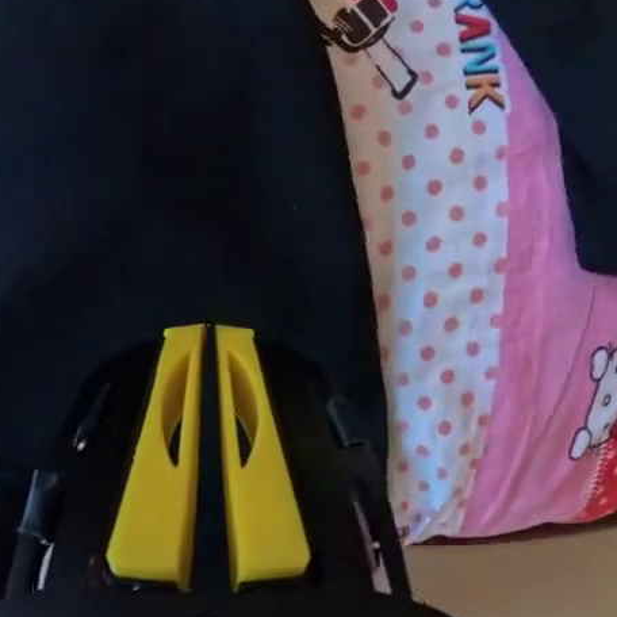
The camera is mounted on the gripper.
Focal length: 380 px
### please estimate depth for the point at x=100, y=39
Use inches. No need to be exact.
7 in

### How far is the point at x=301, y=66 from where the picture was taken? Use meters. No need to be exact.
0.18 m

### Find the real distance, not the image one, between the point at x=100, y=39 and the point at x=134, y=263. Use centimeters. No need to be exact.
13 cm

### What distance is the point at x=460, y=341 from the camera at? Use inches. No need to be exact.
8 in

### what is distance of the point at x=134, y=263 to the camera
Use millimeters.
201 mm

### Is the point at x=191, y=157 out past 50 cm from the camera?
no

